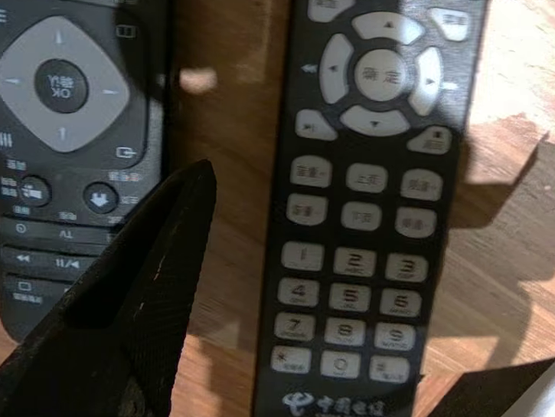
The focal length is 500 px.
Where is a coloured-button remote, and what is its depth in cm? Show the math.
Position in the image: (361, 211)
Edge pixels: (275, 158), (456, 179)
Apparent span = √((456 − 275)² + (179 − 158)²) = 182 px
Real span ≈ 4.7 cm
Depth = focal length × real span / apparent span = 500 × 4.7 / 182 = 12.9 cm
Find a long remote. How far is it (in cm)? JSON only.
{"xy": [60, 90], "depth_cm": 11.9}
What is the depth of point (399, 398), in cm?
14.5
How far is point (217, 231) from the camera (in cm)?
15.2
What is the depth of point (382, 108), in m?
0.124
